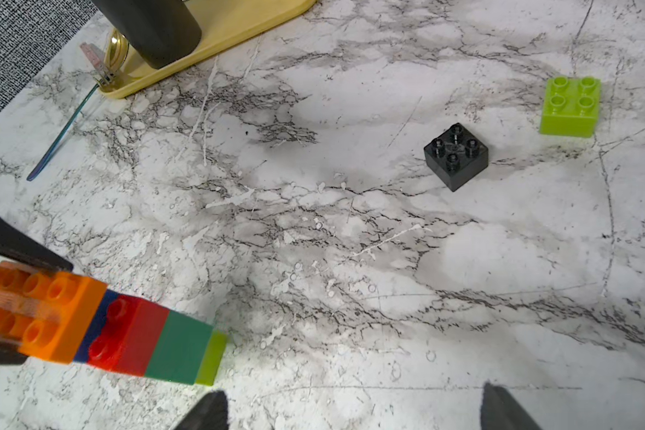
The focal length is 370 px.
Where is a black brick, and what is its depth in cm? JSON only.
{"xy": [454, 154], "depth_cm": 25.2}
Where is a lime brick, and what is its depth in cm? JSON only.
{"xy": [570, 107], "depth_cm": 24.3}
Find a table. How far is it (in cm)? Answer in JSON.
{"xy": [407, 285], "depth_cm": 24.1}
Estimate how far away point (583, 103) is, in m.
0.240
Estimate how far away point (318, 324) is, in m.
0.247
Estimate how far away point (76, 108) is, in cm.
49.3
